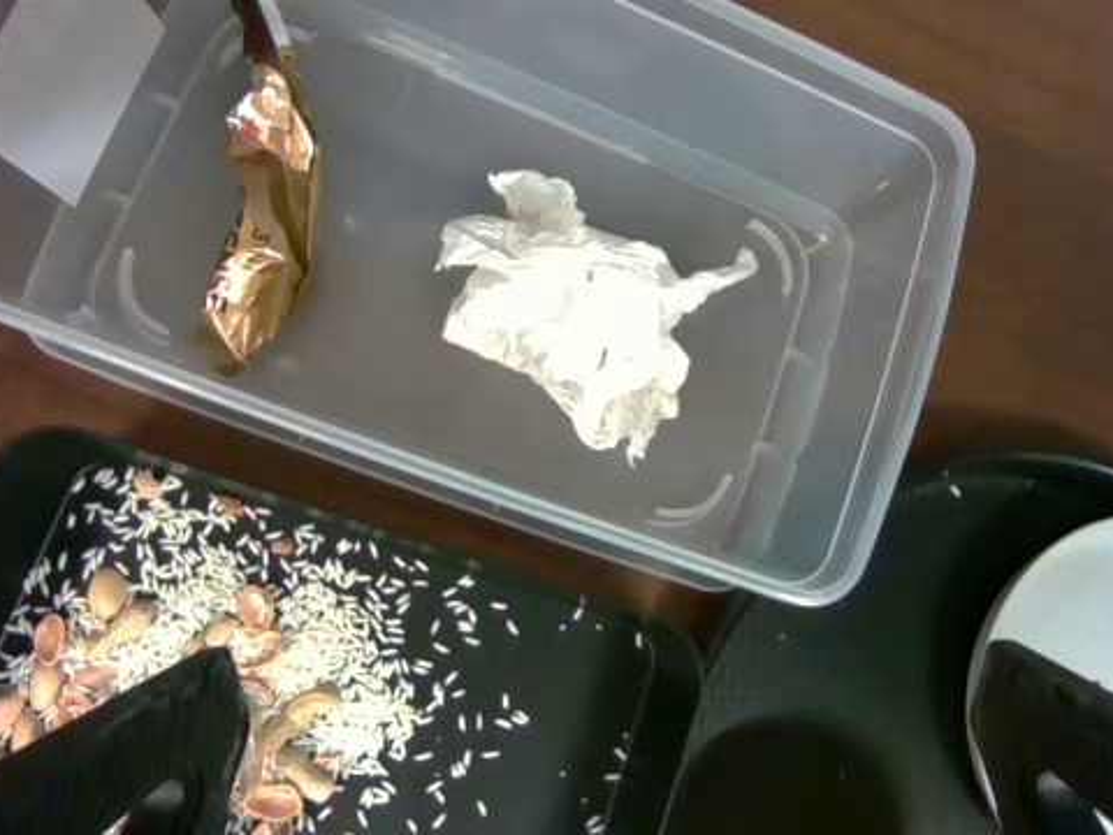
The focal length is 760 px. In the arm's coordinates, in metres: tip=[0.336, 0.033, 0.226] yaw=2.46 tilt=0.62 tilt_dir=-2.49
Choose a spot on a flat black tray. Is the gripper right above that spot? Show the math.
Flat black tray: at (566, 720)
Spot straight below the gripper: (518, 575)
Gap right in the image ≈ 0.023 m
Gap up in the image ≈ -0.061 m
Image right, in the arm's axes = (cos(yaw), sin(yaw)) = (cos(2.46), sin(2.46)) = (-0.777, 0.630)
Image up, in the arm's axes = (-sin(yaw), cos(yaw)) = (-0.630, -0.777)
Move = gap right × image right + gap up × image up = 0.023 × (-0.777, 0.630) + (-0.061) × (-0.630, -0.777) = (0.021, 0.062) m
New position = tip + move = (0.336, 0.033) + (0.021, 0.062) = (0.357, 0.095) m
Length of the move = √(0.021² + 0.062²) = 0.065 m
Lined up (within 0.02 m)? 0.065 ≥ 0.02, so no
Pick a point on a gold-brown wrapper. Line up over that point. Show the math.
Gold-brown wrapper: at (253, 221)
Spot straight below the gripper: (518, 575)
Gap right in the image ≈ -0.109 m
Gap up in the image ≈ 0.137 m
Image right, in the arm's axes = (cos(yaw), sin(yaw)) = (cos(2.46), sin(2.46)) = (-0.777, 0.630)
Image up, in the arm's axes = (-sin(yaw), cos(yaw)) = (-0.630, -0.777)
Move = gap right × image right + gap up × image up = -0.109 × (-0.777, 0.630) + 0.137 × (-0.630, -0.777) = (-0.002, -0.175) m
New position = tip + move = (0.336, 0.033) + (-0.002, -0.175) = (0.334, -0.142) m
Length of the move = √((-0.002)² + (-0.175)²) = 0.175 m
Lined up already (within 0.02 m)? 0.175 ≥ 0.02, so no
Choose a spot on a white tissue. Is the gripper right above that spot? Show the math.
White tissue: at (578, 325)
Spot straight below the gripper: (518, 575)
Gap right in the image ≈ 0.018 m
Gap up in the image ≈ 0.100 m
Image right, in the arm's axes = (cos(yaw), sin(yaw)) = (cos(2.46), sin(2.46)) = (-0.777, 0.630)
Image up, in the arm's axes = (-sin(yaw), cos(yaw)) = (-0.630, -0.777)
Move = gap right × image right + gap up × image up = 0.018 × (-0.777, 0.630) + 0.100 × (-0.630, -0.777) = (-0.077, -0.066) m
New position = tip + move = (0.336, 0.033) + (-0.077, -0.066) = (0.259, -0.033) m
Length of the move = √((-0.077)² + (-0.066)²) = 0.101 m
Lined up (within 0.02 m)? 0.101 ≥ 0.02, so no
